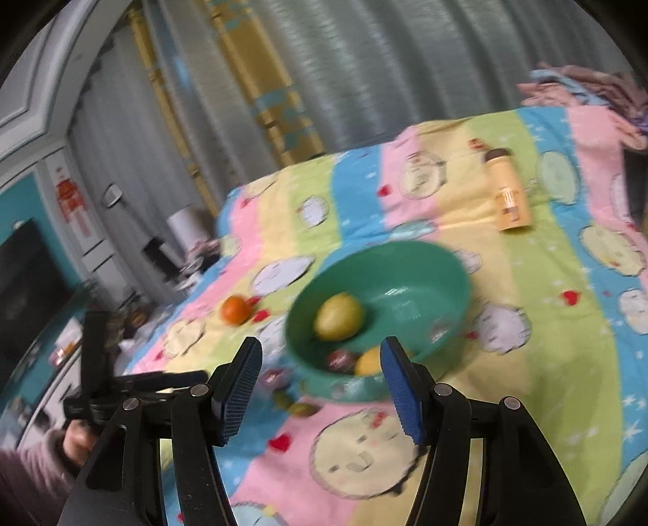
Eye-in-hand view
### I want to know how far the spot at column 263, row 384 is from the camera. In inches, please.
about 11.4 in

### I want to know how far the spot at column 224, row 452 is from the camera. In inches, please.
about 8.8 in

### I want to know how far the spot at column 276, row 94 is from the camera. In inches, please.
about 32.8 in

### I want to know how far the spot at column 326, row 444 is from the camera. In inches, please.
about 8.0 in

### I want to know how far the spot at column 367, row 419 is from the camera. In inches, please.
about 8.4 in

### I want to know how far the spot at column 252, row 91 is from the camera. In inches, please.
about 31.9 in

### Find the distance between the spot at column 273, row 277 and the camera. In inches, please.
about 22.8 in

